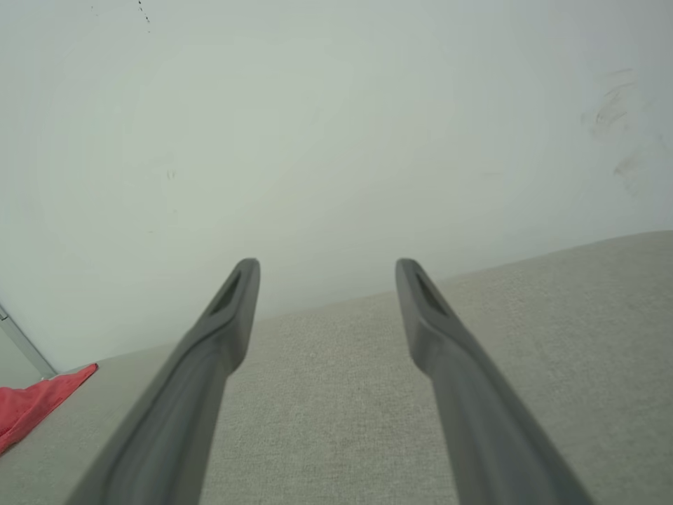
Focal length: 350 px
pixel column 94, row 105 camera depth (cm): 60.1
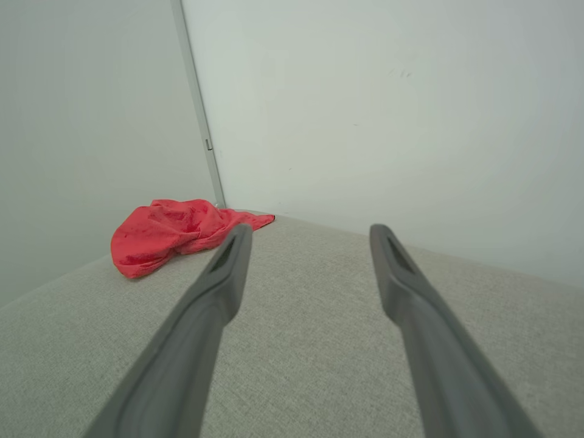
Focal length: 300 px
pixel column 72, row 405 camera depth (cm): 26.8
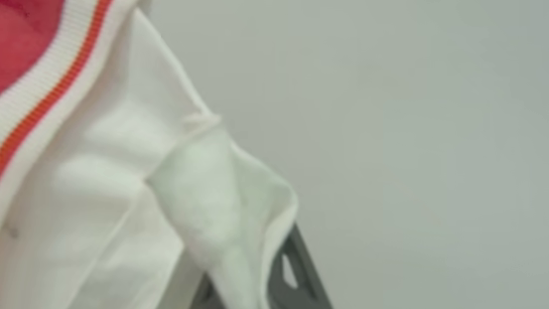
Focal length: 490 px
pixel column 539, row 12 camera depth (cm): 36.9
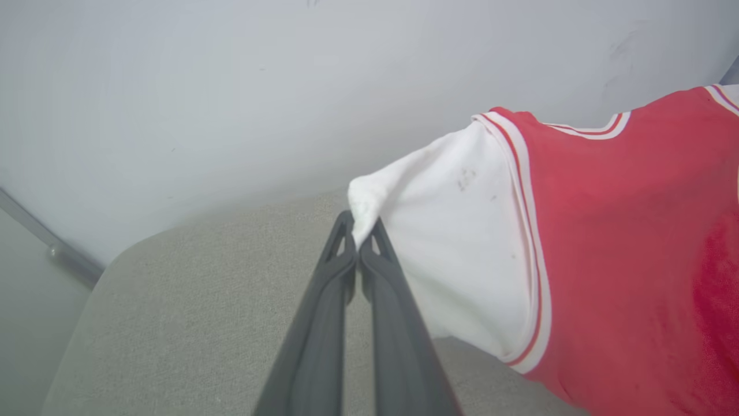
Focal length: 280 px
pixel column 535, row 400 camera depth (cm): 24.7
